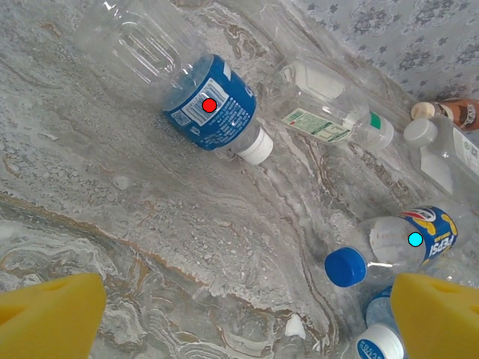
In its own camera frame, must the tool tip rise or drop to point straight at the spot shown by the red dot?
up
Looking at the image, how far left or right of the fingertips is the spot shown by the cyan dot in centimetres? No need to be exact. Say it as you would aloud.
right: sixteen centimetres
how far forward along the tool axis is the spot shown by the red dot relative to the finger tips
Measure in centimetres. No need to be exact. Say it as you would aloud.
thirteen centimetres
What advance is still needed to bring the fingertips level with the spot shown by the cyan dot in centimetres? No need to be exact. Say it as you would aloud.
fifteen centimetres
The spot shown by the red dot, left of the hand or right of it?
left
